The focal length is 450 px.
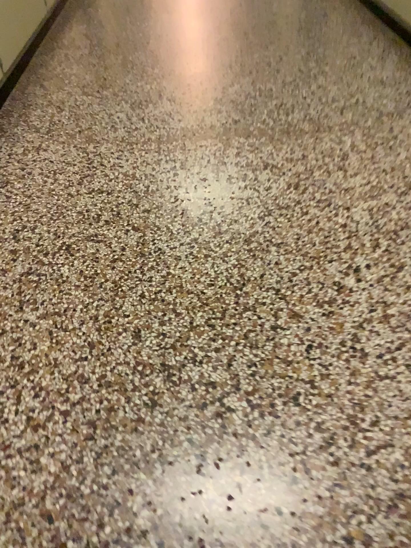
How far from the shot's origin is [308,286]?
5.20 ft

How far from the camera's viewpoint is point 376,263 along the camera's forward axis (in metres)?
1.65

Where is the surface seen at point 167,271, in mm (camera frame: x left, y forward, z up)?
(138, 1666, -13)

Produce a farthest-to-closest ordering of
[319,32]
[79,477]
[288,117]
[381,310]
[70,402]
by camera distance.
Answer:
[319,32] → [288,117] → [381,310] → [70,402] → [79,477]

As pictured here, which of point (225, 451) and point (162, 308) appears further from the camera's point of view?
point (162, 308)

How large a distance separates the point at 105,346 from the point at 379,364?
837 mm

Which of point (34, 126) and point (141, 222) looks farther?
point (34, 126)

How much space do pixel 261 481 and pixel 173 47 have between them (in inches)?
129

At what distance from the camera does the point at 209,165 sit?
2.20m

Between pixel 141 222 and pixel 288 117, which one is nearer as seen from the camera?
pixel 141 222

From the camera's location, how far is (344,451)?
1168 mm

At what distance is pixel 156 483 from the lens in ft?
3.68

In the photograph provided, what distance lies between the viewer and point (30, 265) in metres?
1.72

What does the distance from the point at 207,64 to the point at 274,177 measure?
153 centimetres

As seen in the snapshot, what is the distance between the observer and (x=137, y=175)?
7.04 ft

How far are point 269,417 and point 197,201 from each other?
104 centimetres

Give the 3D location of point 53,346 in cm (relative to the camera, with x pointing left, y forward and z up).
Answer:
(48, 143, -25)

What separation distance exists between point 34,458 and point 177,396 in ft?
1.33

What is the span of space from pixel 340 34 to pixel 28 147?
2.54m

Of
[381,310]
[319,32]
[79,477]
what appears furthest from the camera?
[319,32]

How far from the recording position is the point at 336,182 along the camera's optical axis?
6.72 feet

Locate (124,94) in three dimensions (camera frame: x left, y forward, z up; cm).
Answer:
(51, 286, 110)

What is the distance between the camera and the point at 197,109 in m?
2.67
